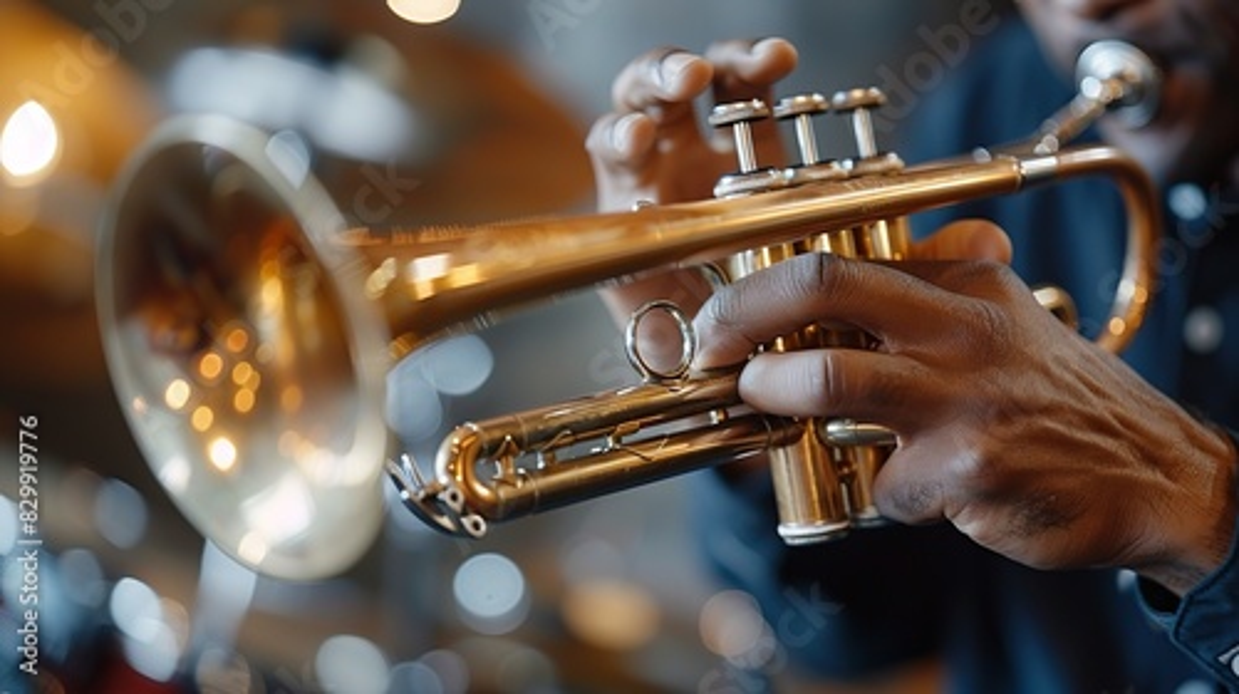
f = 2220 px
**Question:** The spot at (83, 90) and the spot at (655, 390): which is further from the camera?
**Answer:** The spot at (83, 90).

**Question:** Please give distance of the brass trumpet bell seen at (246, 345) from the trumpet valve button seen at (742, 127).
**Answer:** 15.2cm.

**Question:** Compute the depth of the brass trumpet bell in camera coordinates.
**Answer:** 62.4cm.

